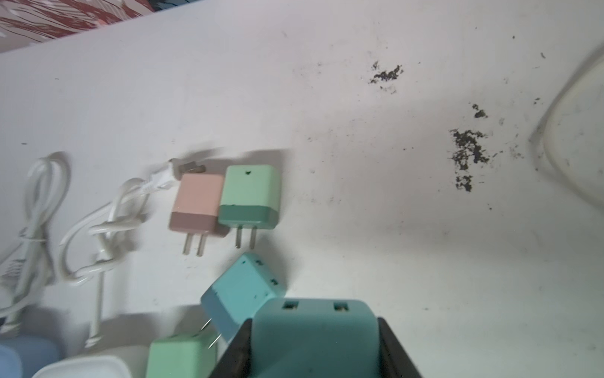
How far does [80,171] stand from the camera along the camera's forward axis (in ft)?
0.918

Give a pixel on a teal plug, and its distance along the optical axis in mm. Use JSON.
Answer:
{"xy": [312, 358], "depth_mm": 74}

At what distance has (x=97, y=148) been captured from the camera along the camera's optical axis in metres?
0.282

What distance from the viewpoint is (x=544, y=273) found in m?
0.156

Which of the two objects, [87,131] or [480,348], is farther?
[87,131]

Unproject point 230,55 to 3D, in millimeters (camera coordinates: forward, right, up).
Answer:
(270, -75, 132)

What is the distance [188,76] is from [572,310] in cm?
36.6

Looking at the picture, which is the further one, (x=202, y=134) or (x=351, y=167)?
(x=202, y=134)

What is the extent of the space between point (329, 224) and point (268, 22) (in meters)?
0.212

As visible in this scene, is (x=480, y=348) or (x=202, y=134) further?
(x=202, y=134)

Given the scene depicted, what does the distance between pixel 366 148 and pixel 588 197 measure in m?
0.152

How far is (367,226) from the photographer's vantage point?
7.52 inches

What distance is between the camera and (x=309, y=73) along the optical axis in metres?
0.239

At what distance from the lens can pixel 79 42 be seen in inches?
13.33

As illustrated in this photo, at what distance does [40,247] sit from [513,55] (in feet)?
1.505

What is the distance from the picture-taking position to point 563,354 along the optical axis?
0.471 feet

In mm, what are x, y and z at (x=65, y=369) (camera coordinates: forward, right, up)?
(190, -169, -121)

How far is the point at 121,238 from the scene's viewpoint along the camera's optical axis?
235mm
